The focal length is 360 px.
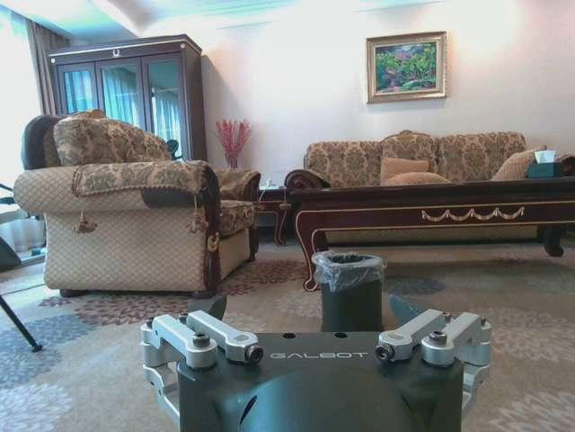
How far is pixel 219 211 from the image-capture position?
1.854 metres

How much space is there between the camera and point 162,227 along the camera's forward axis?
1726mm

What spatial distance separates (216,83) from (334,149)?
157.9cm

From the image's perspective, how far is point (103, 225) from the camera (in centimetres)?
177.0

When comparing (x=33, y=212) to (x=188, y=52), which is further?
(x=188, y=52)

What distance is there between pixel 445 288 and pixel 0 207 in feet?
10.168

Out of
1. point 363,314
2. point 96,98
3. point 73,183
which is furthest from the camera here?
point 96,98

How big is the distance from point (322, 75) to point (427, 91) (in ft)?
3.601

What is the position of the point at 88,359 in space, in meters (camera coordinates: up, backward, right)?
(-0.458, -1.157, -0.660)

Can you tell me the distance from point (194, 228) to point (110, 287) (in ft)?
2.109

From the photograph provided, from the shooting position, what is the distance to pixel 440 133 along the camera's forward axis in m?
3.657

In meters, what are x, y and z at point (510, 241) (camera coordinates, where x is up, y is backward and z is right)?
(-0.170, -2.837, 1.795)

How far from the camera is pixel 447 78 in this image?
3.600m

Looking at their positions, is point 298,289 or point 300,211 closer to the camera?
point 300,211

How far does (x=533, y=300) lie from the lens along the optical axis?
1516 millimetres

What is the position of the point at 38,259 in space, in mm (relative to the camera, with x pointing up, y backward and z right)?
(-323, -2901, -2070)

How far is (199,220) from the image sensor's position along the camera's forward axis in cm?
154.1

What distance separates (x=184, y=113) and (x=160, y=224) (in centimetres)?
225.8

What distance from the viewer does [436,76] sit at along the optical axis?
11.857ft

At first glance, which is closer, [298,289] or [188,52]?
[298,289]

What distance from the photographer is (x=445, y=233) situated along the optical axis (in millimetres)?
2830

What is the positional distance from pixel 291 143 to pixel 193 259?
246.8 centimetres

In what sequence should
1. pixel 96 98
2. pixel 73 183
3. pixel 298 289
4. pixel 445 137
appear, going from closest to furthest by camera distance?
pixel 73 183
pixel 298 289
pixel 445 137
pixel 96 98
